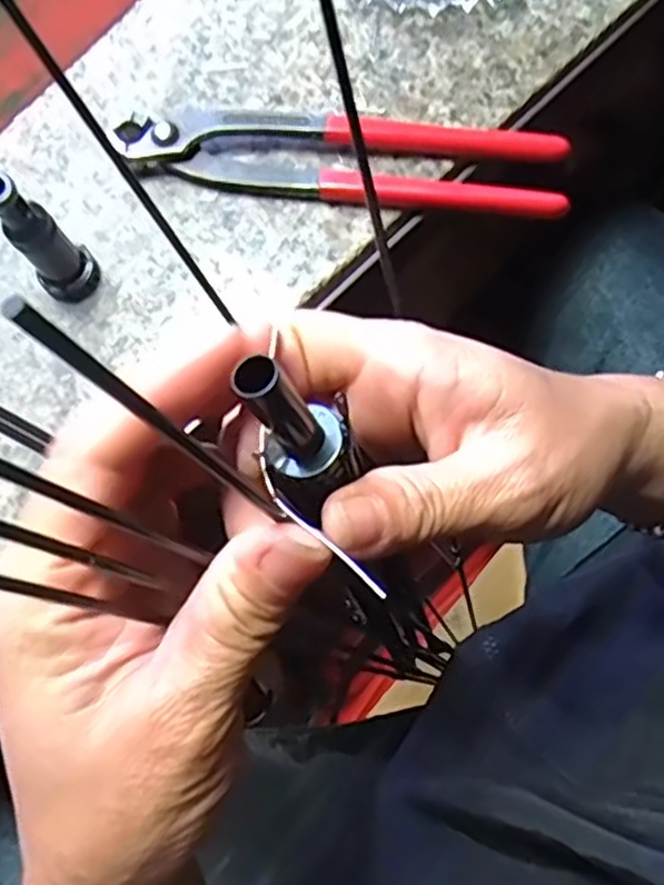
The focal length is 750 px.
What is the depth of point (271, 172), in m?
0.323
